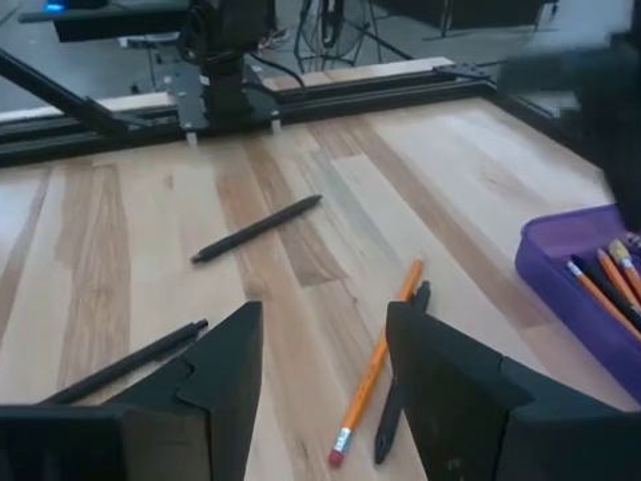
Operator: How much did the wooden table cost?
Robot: The photo can't show what the table cost.
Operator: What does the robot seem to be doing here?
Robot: Probably picking up pens and pencils to put in a container.
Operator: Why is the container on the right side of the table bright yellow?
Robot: It's purple, not yellow.
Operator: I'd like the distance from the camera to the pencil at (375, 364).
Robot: about 282 mm
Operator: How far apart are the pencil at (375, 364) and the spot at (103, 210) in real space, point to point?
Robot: about 305 mm
